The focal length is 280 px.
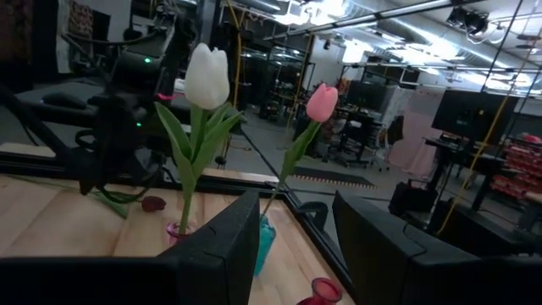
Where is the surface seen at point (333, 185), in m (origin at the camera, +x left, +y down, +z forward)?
(-0.758, 0.397, 3.499)

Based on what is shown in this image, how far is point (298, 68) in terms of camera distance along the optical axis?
5301 millimetres

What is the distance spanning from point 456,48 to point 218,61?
579.7 centimetres

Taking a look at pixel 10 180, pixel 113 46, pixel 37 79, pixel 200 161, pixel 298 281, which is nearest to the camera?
pixel 200 161

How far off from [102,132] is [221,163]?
1.081 metres

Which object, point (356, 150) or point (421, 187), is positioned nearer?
point (421, 187)

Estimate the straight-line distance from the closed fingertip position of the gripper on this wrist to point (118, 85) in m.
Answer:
0.391

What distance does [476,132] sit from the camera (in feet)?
7.266

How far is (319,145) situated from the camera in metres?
4.902

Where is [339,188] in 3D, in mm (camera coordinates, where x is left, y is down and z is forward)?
(-812, 429, 3410)

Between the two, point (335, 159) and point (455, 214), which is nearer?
point (455, 214)

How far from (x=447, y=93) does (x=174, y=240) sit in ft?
9.939

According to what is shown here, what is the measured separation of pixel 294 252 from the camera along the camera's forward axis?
547mm

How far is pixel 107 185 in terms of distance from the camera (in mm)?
605

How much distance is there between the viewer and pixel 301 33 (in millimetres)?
5181

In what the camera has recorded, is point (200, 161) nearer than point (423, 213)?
Yes

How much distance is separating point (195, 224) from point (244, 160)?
306.0 centimetres

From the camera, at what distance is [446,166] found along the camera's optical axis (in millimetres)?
2907

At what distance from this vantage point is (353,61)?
206.98 inches

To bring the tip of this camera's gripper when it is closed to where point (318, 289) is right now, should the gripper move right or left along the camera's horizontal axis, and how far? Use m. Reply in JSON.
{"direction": "right", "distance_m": 0.042}

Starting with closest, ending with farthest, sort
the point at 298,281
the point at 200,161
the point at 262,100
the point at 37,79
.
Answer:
the point at 200,161
the point at 298,281
the point at 37,79
the point at 262,100

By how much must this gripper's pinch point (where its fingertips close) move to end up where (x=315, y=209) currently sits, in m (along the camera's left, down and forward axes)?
(-0.097, 0.124, 0.596)

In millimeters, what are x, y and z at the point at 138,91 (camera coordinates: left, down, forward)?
(200, -93, 407)

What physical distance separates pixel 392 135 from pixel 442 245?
499.0cm

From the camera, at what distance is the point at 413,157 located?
457.3 cm

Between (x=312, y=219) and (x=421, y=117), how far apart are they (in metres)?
4.569

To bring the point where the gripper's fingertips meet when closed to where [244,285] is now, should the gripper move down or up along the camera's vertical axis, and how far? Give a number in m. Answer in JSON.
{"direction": "down", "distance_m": 0.018}
